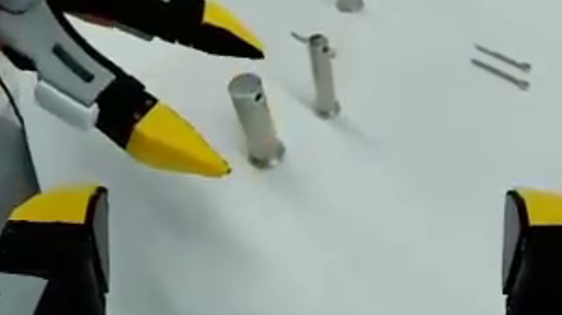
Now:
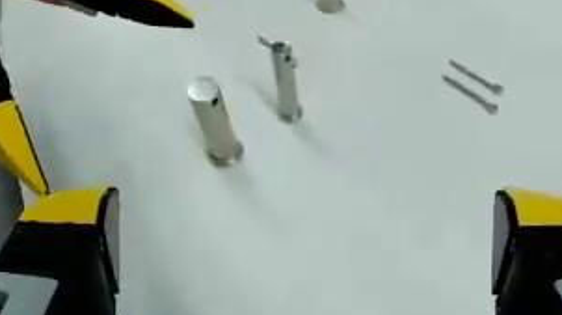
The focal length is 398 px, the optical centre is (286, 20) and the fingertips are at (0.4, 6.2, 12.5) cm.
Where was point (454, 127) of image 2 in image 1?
[488, 107]
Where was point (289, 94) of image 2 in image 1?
[326, 89]
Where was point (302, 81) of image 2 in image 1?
[337, 74]
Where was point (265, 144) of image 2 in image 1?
[305, 140]
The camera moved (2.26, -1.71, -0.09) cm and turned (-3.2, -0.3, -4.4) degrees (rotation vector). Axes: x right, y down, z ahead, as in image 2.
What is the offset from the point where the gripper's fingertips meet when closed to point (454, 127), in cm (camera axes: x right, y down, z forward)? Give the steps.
Same point in image 1: (488, 107)
Lens distortion: too large to triangulate
Estimated depth ≈ 25.4 cm
Right of the camera ≈ 11.8 cm
Down from the camera ≈ 7.5 cm
From the fingertips = (right, down, depth) − fingertips = (11.8, 7.5, 25.4) − (0.4, 6.2, 12.5) = (11.4, 1.3, 12.9) cm
Would closing now pinch that exact spot? no
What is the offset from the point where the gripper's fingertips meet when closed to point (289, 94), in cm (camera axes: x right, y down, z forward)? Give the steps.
Same point in image 1: (326, 89)
Lens distortion: small
With the camera's turn undone = (326, 89) rotated by (3.2, 0.3, 4.4) degrees = (323, 69)
Shift in x = 323 − 289 = 34 px
Pixels from centre = 323 − 286 = 37 px
Depth = (focal length × move right − pixels from centre × move ahead) / shift = (398 × 2.26 − 37 × (-0.09)) / 34 = (899.48 − (-3.33)) / 34 = 902.81 / 34 = 26.6 cm
Right of the camera = (x − centre x) × depth / focal length = (289 − 286) × 26.6 / 398 = 0.2 cm
Down from the camera = (y − centre y) × depth / focal length = (94 − 20) × 26.6 / 398 = 4.9 cm
From the fingertips = (right, down, depth) − fingertips = (0.2, 4.9, 26.6) − (0.4, 6.2, 12.5) = (-0.2, -1.3, 14.1) cm
Would closing now pinch that exact spot? no
